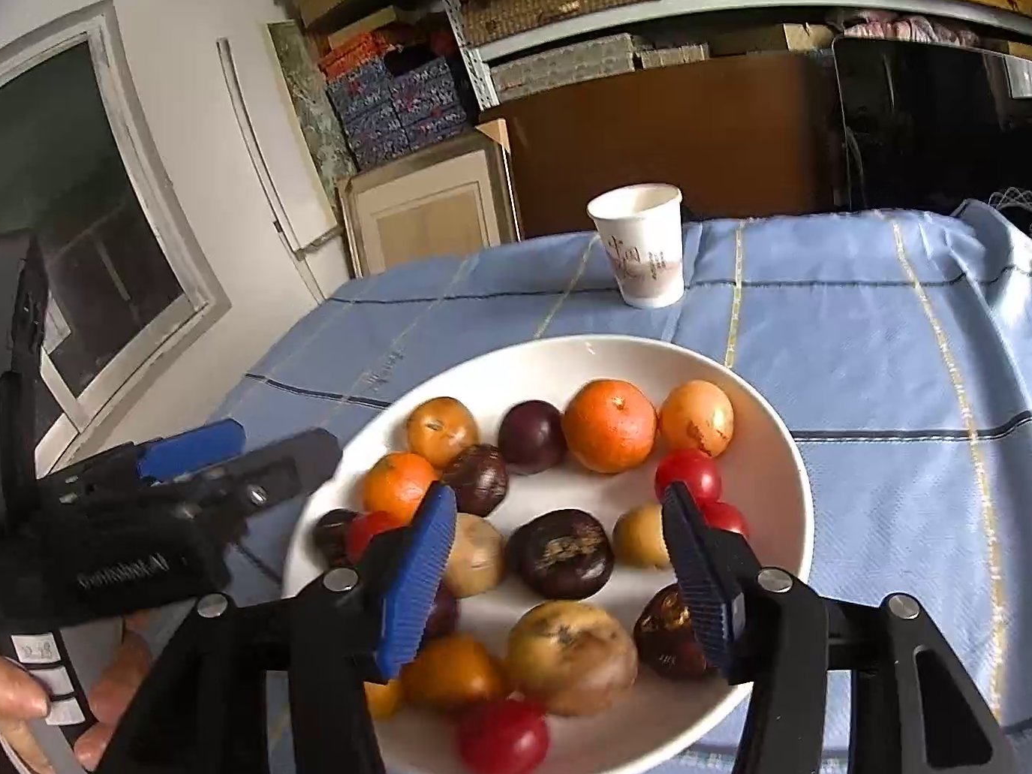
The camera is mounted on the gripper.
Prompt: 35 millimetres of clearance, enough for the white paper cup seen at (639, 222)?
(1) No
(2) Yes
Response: 1

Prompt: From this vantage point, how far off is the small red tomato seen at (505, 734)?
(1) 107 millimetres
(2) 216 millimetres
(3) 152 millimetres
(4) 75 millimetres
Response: 1

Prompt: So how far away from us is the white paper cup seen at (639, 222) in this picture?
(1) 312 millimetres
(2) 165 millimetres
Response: 1

